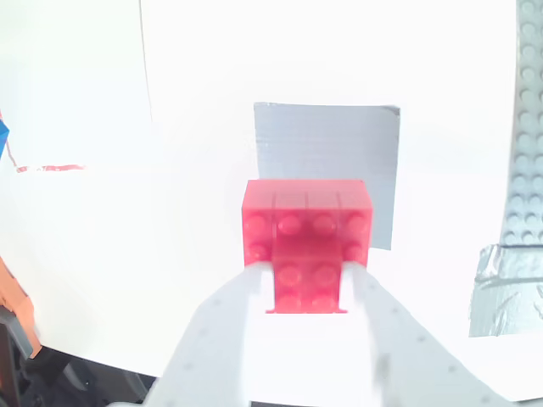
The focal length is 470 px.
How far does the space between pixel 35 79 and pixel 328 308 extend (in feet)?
0.516

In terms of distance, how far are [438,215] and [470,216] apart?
0.50 inches

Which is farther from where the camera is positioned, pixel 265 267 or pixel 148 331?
pixel 148 331

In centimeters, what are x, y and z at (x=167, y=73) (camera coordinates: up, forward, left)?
(4.1, 16.0, 4.7)

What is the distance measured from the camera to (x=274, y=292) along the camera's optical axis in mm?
114

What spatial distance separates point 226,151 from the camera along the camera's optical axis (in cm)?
16.8

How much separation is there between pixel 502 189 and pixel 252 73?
9.8cm

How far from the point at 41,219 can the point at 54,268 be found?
3.0 cm

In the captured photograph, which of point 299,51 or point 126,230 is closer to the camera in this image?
point 299,51

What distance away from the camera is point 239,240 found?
0.597 feet

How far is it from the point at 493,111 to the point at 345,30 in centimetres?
5.7

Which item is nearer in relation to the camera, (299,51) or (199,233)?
(299,51)

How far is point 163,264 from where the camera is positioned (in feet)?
0.640

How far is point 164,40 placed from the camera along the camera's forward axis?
154 millimetres

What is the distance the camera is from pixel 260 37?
148 mm

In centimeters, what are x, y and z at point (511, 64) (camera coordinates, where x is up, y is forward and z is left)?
(4.1, 13.5, -7.2)

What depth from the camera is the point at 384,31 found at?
0.140 m

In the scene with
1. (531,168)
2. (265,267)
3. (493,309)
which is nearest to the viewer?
(265,267)

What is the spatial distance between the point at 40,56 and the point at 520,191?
0.665ft

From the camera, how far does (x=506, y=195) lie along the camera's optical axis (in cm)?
15.4

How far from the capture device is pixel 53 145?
18.1 cm

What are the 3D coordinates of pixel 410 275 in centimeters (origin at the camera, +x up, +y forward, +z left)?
(-3.5, 17.5, -4.4)

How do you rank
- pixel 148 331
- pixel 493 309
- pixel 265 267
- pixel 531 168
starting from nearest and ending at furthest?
pixel 265 267, pixel 531 168, pixel 493 309, pixel 148 331
